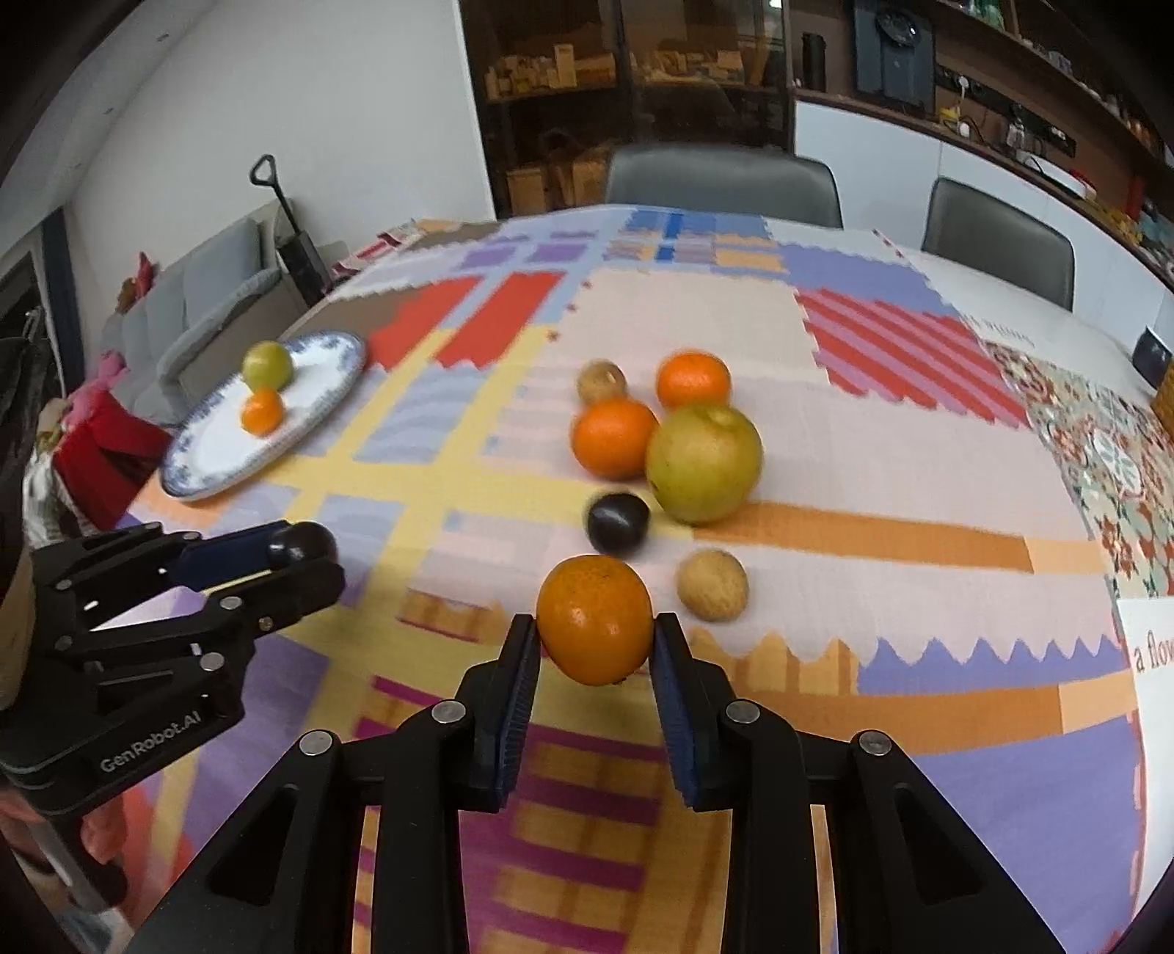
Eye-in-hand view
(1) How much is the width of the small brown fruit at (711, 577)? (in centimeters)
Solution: 2.6 centimeters.
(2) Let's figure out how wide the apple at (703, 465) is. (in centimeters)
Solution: 4.5 centimeters.
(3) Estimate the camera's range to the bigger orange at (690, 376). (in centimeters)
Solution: 21.2 centimeters.
